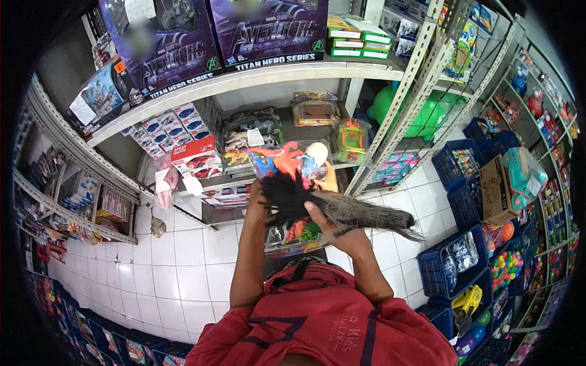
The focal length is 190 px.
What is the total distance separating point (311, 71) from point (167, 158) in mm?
726

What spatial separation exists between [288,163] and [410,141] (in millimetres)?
817

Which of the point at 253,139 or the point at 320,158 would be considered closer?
the point at 320,158

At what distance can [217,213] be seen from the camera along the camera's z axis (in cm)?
123.6

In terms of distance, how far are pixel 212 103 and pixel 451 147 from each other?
191.8 centimetres

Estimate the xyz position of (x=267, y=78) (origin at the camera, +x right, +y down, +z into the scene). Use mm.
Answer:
(-64, -205, 328)

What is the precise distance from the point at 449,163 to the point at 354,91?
1.36 meters

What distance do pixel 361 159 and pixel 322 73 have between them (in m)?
0.44

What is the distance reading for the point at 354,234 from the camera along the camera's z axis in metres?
0.25

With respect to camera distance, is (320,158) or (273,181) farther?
(320,158)

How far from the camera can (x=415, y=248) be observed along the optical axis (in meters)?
1.29

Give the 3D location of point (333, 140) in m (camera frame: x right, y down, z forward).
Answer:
(0.145, -0.177, 0.782)

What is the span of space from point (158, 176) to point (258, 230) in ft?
2.10

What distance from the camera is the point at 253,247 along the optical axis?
0.33 meters

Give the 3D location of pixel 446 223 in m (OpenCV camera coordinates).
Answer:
(1.450, 0.418, 1.397)

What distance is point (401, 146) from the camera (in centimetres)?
87.6

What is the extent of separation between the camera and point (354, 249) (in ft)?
0.82

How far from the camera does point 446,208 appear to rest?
1.45 meters

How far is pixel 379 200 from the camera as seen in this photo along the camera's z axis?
1.50m

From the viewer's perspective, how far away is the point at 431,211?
1.48 m

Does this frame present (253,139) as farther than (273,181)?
Yes
